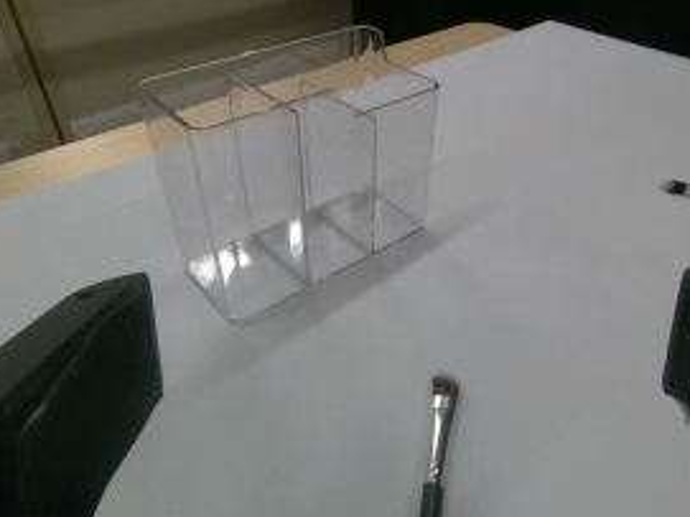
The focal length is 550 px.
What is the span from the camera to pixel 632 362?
23.9 centimetres

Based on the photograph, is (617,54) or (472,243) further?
(617,54)

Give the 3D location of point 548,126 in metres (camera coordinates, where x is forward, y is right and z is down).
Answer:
(0.418, 0.156, -0.101)

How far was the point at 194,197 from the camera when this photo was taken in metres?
0.220

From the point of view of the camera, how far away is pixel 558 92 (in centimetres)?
46.5

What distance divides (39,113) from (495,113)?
4.203ft

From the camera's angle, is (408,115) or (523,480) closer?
(523,480)

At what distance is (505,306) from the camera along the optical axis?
26.7 cm

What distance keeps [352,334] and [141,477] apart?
104 millimetres

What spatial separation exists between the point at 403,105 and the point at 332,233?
6.8 centimetres

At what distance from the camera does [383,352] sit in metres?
0.246

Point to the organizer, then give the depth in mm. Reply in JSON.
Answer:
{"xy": [294, 187], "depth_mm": 236}

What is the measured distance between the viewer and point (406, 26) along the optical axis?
147.5 centimetres

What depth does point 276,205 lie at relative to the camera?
235 mm

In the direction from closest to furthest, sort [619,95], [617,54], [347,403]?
[347,403] < [619,95] < [617,54]

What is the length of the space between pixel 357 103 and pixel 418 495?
0.666ft

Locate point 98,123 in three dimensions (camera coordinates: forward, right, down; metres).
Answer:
(1.506, -0.668, -0.366)

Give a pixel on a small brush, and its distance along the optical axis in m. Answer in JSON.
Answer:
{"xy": [434, 482], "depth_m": 0.196}

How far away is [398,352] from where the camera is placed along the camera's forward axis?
0.806 ft
